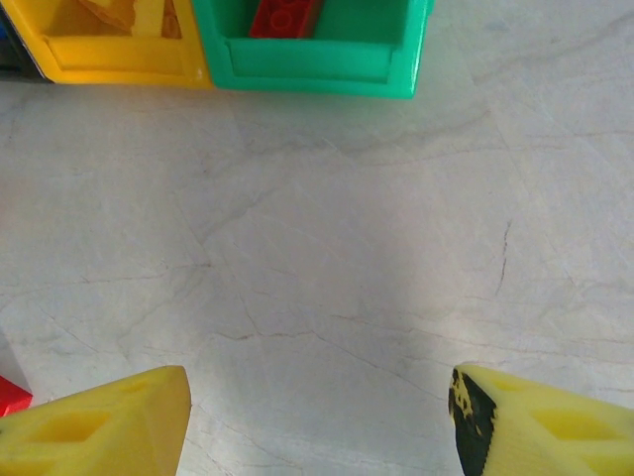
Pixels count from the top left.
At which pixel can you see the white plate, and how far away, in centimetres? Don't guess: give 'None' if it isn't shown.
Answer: None
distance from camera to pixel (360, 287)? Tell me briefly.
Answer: Depth: 24 cm.
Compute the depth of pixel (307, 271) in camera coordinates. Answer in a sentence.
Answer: I'd estimate 25 cm.
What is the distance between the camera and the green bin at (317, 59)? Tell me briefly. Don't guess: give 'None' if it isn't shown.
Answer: Somewhere near 21 cm.
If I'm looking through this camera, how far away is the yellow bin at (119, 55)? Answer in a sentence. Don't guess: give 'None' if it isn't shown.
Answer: The depth is 24 cm.
